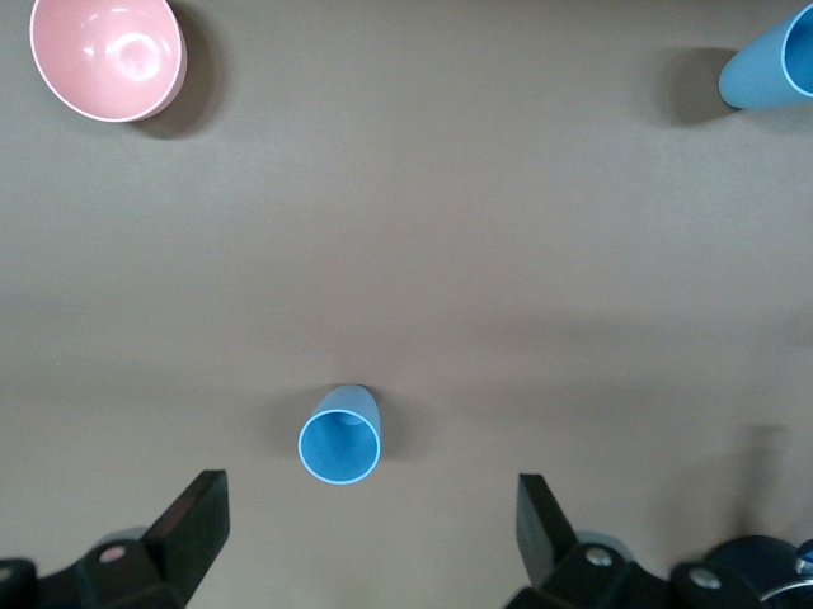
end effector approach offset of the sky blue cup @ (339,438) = 15 in
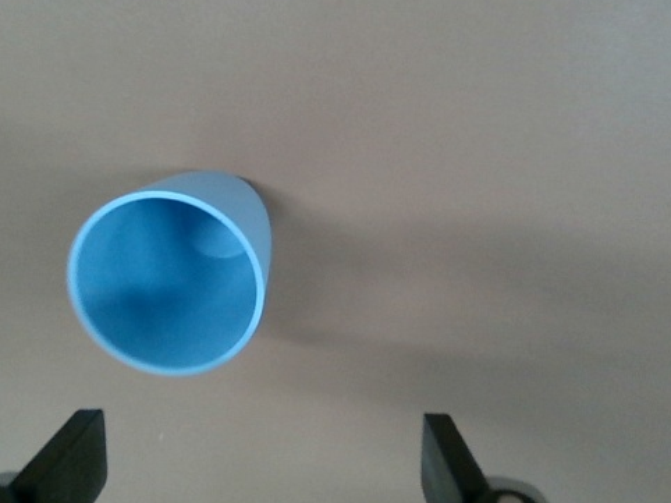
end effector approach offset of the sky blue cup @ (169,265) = 5 in
